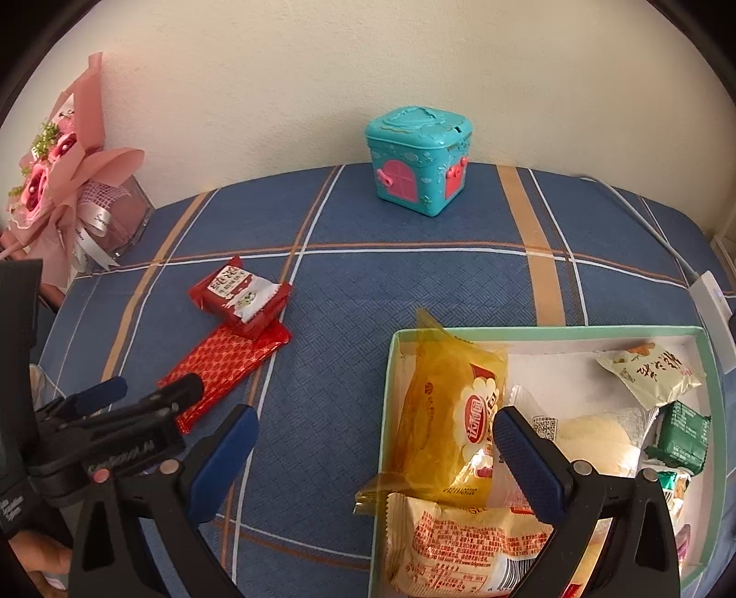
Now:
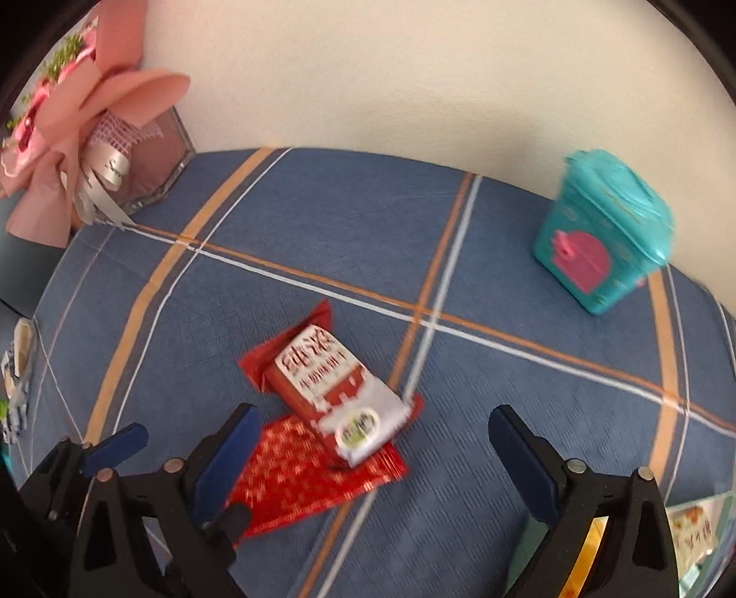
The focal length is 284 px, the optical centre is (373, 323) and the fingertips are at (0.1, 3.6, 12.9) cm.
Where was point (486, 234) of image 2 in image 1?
[343, 196]
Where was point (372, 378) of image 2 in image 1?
[256, 277]
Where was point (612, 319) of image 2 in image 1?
[456, 214]
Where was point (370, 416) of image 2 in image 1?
[253, 292]
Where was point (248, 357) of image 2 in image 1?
[193, 290]
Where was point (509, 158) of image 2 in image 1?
[359, 144]
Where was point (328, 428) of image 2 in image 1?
[231, 305]
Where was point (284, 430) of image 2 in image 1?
[216, 334]
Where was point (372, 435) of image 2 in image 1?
[253, 300]
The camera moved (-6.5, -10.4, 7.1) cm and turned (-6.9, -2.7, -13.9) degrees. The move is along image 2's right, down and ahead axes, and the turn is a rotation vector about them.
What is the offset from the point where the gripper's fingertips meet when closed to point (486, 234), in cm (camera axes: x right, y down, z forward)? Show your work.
Match in image 1: (343, 196)
Lens distortion: too large to triangulate
Estimated depth ≈ 19.0 cm
Right of the camera ≈ 8.4 cm
Down from the camera ≈ -6.6 cm
From the fingertips = (right, down, depth) - fingertips = (8.4, -6.6, 19.0) - (0.1, 3.6, 12.9) = (8.3, -10.2, 6.1) cm
Between the fingers? no
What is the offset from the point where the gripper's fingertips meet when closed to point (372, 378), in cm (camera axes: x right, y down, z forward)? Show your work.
Match in image 1: (256, 277)
Lens distortion: small
With the camera's turn undone = (256, 277) rotated by (6.9, 2.7, 13.9) degrees = (286, 217)
Disparity in y = 217 - 378 = -161 px
Pixels from centre = 217 - 323 = -106 px
Depth = (focal length * move down - pixels from centre * move ahead) / disparity = (284 * (-10.4) - (-106) * 7.1) / (-161) = (-2953.6 - (-752.6)) / (-161) = -2201 / (-161) = 13.7 cm
Right of the camera = (x - centre x) * depth / focal length = (372 - 373) * 13.7 / 284 = 0.0 cm
Down from the camera = (y - centre y) * depth / focal length = (378 - 323) * 13.7 / 284 = 2.7 cm
From the fingertips = (right, down, depth) - fingertips = (0.0, 2.7, 13.7) - (0.1, 3.6, 12.9) = (-0.1, -0.9, 0.8) cm
Between the fingers? maybe
